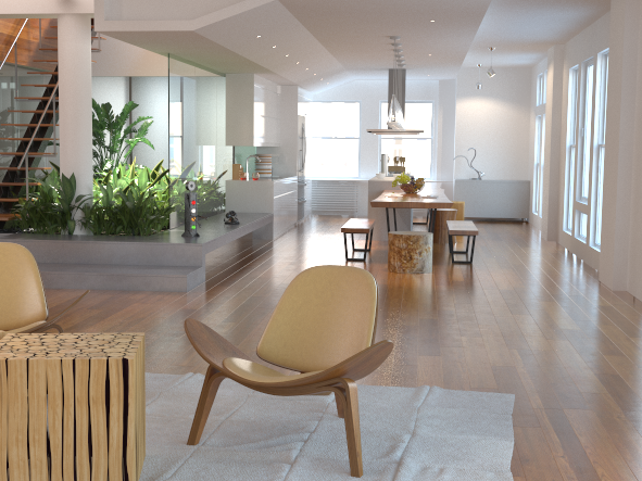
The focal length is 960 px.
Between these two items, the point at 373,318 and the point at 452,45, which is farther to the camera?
the point at 452,45

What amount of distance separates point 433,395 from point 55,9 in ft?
21.0

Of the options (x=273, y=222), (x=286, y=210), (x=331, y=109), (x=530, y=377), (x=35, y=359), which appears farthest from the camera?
(x=331, y=109)

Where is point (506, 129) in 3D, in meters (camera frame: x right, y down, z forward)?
(3.31, -1.98, 17.29)

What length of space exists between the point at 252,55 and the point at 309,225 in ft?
17.6

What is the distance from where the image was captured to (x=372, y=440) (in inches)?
166

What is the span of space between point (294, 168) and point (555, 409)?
11221 mm

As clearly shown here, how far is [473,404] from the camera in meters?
4.83

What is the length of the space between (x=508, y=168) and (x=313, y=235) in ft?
16.2

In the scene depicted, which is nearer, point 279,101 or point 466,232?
point 466,232

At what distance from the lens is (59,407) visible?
342 centimetres

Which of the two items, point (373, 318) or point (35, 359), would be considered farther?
point (373, 318)

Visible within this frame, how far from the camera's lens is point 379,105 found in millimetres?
18104

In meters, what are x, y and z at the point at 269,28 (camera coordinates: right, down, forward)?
(-0.50, -2.08, 9.49)

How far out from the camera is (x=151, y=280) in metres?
8.46

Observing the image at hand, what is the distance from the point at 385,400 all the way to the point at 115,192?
5.83 metres

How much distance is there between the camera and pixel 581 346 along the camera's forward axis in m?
6.32

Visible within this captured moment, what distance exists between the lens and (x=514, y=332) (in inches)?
267

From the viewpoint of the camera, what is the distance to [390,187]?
13.3m

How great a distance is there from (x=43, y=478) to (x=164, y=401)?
1368 mm

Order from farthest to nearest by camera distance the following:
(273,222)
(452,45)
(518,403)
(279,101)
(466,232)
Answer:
(279,101), (273,222), (452,45), (466,232), (518,403)

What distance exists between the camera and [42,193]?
9862 mm

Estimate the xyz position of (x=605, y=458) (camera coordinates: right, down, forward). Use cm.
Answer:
(118, 91, 403)
